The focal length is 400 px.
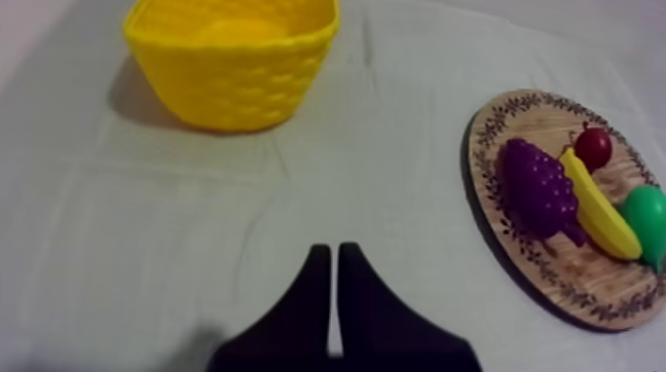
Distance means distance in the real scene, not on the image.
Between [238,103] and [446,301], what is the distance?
245 mm

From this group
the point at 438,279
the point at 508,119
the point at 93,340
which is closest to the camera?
the point at 93,340

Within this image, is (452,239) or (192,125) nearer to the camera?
(452,239)

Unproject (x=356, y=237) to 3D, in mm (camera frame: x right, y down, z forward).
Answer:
(19, 44, 333)

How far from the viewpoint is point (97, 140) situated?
35.4cm

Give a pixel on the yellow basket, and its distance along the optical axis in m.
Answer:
(232, 54), 0.288 m

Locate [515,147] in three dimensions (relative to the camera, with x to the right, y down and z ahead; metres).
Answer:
(0.186, -0.039, 0.374)

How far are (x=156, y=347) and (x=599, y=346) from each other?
1.266 feet

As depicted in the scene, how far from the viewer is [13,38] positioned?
44.2 cm

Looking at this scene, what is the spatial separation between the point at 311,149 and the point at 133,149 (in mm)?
177

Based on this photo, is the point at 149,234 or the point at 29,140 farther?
the point at 29,140

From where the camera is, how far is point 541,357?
28.4cm

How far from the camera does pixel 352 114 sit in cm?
42.0

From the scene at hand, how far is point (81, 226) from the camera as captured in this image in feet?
0.97

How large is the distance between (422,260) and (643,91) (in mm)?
659

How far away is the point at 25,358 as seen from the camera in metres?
0.22

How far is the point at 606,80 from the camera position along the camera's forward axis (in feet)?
1.90

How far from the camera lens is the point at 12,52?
0.42 m
